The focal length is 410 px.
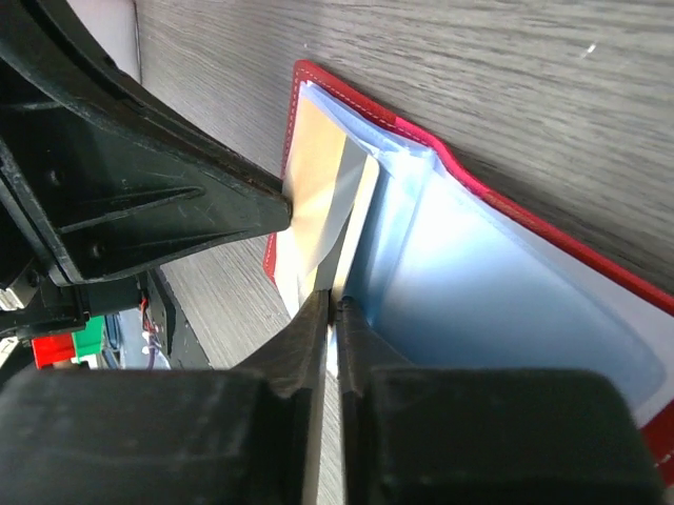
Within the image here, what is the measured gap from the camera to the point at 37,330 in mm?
386

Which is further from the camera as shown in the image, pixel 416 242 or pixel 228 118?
pixel 228 118

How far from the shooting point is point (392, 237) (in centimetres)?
12.2

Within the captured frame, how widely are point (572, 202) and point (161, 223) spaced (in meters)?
0.13

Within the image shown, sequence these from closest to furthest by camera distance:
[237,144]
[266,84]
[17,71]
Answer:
1. [17,71]
2. [266,84]
3. [237,144]

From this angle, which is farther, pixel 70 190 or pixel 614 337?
pixel 70 190

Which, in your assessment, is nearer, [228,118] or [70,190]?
[70,190]

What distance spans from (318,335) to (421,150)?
0.06m

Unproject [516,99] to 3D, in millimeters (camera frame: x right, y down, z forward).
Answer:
(40, -35, 93)

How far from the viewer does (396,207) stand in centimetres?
11.8

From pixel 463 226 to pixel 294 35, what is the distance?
0.11 meters

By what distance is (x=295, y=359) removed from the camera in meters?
0.09

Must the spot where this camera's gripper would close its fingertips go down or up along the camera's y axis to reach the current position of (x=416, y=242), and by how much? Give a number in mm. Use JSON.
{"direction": "up", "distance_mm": 21}

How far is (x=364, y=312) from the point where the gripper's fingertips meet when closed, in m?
0.02

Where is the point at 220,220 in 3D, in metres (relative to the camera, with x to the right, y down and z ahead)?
(-0.045, -0.012, 0.157)

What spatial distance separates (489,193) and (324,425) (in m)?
0.14

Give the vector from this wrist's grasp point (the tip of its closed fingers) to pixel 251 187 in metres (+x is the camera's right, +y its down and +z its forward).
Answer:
(-0.029, -0.041, 0.001)

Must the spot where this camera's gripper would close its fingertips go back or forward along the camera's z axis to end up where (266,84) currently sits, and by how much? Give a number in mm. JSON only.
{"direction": "forward", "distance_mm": 35}

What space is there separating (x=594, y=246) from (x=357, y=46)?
0.09 metres

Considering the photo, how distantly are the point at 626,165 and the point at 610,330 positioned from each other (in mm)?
32

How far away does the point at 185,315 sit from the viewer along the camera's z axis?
0.37m

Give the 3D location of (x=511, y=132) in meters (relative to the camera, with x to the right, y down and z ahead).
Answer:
(0.040, -0.028, 0.095)

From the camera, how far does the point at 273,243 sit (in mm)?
202

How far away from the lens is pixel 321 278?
0.15 m

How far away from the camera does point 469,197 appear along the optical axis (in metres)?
0.10

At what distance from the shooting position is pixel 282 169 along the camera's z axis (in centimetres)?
18.2

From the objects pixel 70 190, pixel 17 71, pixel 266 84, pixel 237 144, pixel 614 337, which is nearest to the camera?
pixel 614 337
